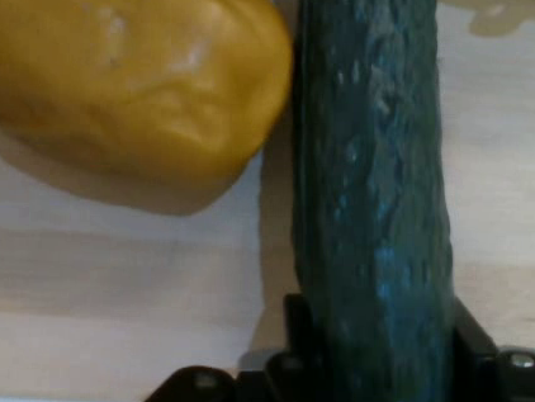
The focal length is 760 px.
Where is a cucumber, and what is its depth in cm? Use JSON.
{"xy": [372, 218], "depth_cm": 15.4}
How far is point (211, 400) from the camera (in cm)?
12.8
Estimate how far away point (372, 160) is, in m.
0.157
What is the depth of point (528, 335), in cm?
21.7
